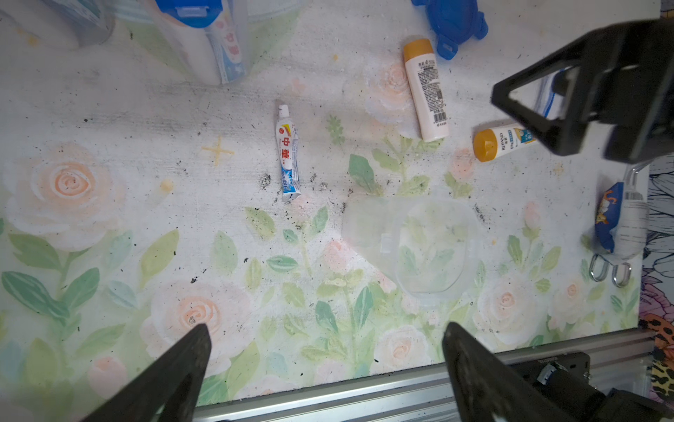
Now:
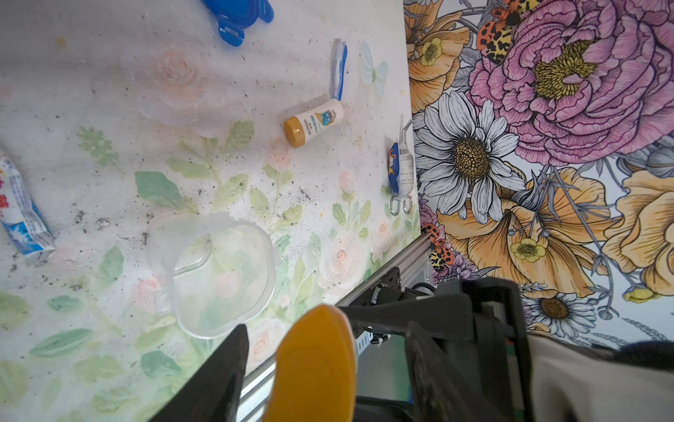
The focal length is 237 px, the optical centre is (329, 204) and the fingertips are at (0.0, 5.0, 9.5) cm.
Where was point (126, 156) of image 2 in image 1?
[348, 141]
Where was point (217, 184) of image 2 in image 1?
[402, 179]
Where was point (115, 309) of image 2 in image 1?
[313, 255]
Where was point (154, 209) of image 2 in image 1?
[355, 187]
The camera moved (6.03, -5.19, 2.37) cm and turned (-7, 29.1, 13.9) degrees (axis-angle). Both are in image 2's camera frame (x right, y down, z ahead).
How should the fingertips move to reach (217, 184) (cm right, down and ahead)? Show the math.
In image 1: (402, 179)
Lens distortion: small
With the camera's turn undone = (402, 179) rotated by (7, -29.1, -13.9) degrees = (268, 147)
Disparity in x = 268 − 217 = 51 px
Pixels from centre = 268 − 329 = -61 px
Depth = (focal length × move right − pixels from centre × move ahead) / disparity = (237 × 6.03 − (-61) × 2.37) / 51 = (1429.11 − (-144.57)) / 51 = 1573.68 / 51 = 30.9 cm
Right of the camera ≈ -14.7 cm
Down from the camera ≈ -2.4 cm
From the fingertips = (right, down, depth) − fingertips = (-14.7, -2.4, 30.9) − (0.0, 5.0, 9.5) = (-14.7, -7.4, 21.4) cm
Between the fingers? no
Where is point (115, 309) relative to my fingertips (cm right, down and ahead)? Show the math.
In image 1: (313, 255)
Lens distortion: small
With the camera's turn undone = (313, 255) rotated by (7, -29.1, -13.9) degrees = (191, 250)
Disparity in x = 191 − 115 = 76 px
Pixels from centre = 191 − 329 = -138 px
Depth = (focal length × move right − pixels from centre × move ahead) / disparity = (237 × 6.03 − (-138) × 2.37) / 76 = (1429.11 − (-327.06)) / 76 = 1756.17 / 76 = 23.1 cm
Right of the camera ≈ -21.0 cm
Down from the camera ≈ 9.7 cm
From the fingertips = (right, down, depth) − fingertips = (-21.0, 9.7, 23.1) − (0.0, 5.0, 9.5) = (-21.0, 4.7, 13.6) cm
Between the fingers? no
